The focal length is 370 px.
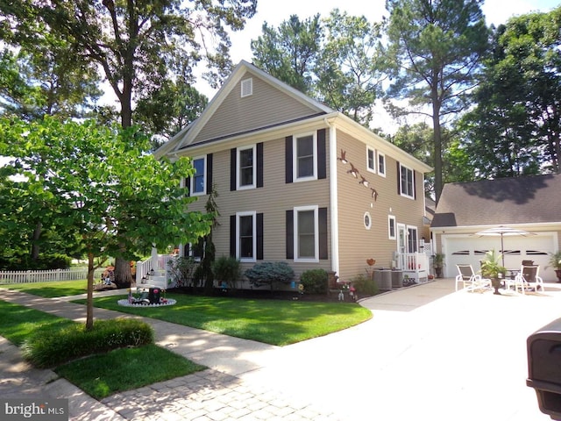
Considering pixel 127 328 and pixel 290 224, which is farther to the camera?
pixel 290 224

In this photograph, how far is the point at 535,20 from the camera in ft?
90.4

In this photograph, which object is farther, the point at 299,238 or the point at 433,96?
the point at 433,96

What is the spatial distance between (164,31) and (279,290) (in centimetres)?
1249

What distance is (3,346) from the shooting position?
6059 millimetres

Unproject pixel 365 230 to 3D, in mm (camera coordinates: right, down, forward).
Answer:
(3117, 727, 13562)

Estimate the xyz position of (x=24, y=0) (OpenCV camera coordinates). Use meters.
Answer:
(-8.79, -7.20, 12.62)

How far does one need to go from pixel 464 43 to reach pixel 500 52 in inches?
196

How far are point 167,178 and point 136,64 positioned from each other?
13480mm

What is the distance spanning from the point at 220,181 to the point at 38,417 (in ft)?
38.9

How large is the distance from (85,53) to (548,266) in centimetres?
2157

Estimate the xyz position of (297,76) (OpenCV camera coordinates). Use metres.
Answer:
(1.31, -10.24, 28.20)

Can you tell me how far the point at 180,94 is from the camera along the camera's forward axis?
18.7m

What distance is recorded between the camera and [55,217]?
4.64m

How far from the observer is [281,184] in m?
13.2

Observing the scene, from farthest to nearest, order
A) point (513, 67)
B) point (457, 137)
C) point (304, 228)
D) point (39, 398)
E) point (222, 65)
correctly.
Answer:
point (457, 137), point (513, 67), point (222, 65), point (304, 228), point (39, 398)

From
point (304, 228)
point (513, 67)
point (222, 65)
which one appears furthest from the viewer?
point (513, 67)

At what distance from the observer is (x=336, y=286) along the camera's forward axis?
37.2 ft

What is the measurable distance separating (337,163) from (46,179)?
8899 millimetres

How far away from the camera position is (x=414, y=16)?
26688 mm

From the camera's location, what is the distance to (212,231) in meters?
14.8

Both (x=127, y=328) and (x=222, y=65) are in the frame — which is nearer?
(x=127, y=328)

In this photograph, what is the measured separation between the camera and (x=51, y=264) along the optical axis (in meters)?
21.6
